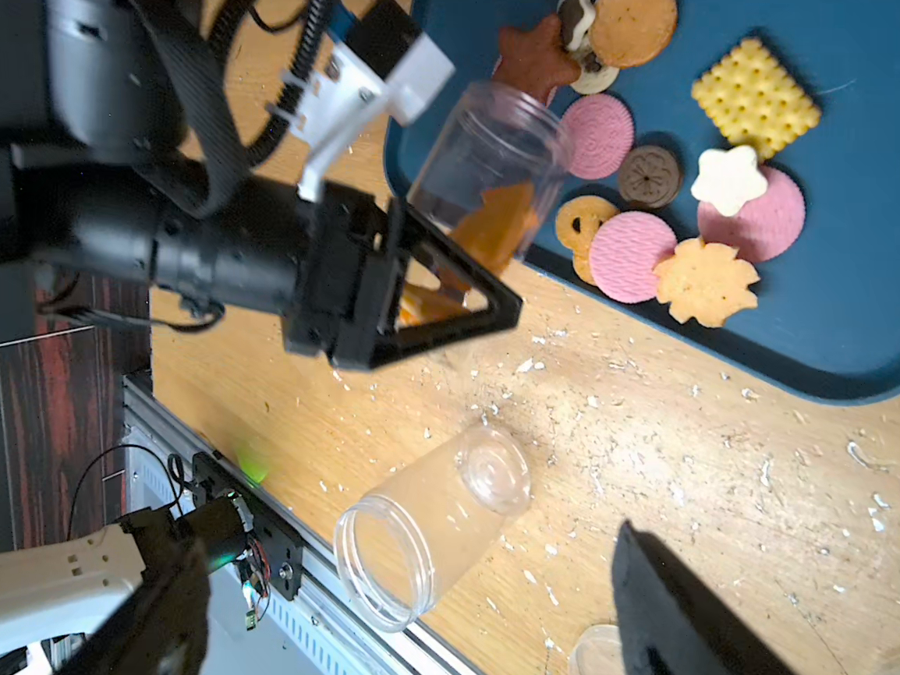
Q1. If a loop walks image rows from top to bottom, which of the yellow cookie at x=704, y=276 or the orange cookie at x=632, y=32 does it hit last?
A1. The yellow cookie

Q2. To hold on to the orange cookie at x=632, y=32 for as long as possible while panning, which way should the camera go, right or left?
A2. Right

